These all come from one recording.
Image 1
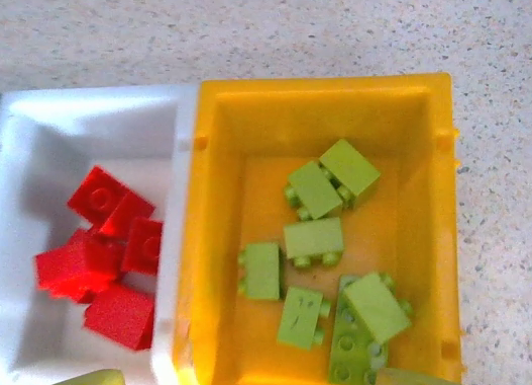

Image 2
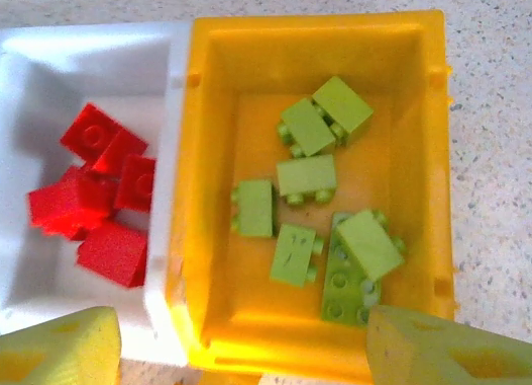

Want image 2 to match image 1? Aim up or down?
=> up
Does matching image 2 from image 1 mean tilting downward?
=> yes
